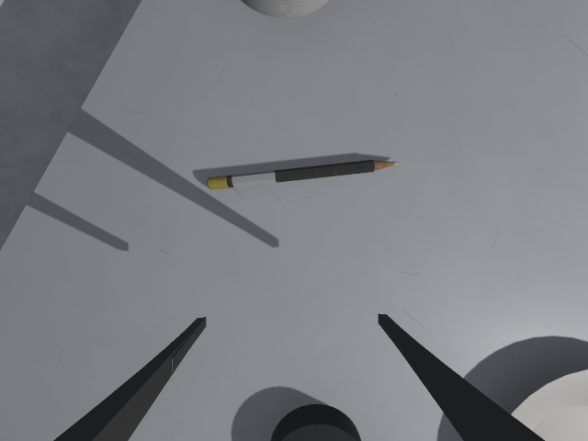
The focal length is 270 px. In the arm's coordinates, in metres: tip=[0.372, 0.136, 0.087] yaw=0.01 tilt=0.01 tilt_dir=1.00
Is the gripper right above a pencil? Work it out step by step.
Pencil: at (297, 174)
Going straight down, the gripper lands at: (291, 296)
Offset right in the image ≈ 0.005 m
Offset up in the image ≈ 0.089 m
Image right, in the arm's axes = (cos(yaw), sin(yaw)) = (cos(0.01), sin(0.01)) = (1.000, 0.010)
Image up, in the arm's axes = (-sin(yaw), cos(yaw)) = (-0.010, 1.000)
Move = offset right × image right + offset up × image up = 0.005 × (1.000, 0.010) + 0.089 × (-0.010, 1.000) = (0.004, 0.089) m
Target = tip + move = (0.372, 0.136) + (0.004, 0.089) = (0.376, 0.225) m
Distance to move = √(0.004² + 0.089²) = 0.089 m
Lined up (within 0.02 m)? 0.089 ≥ 0.02, so no
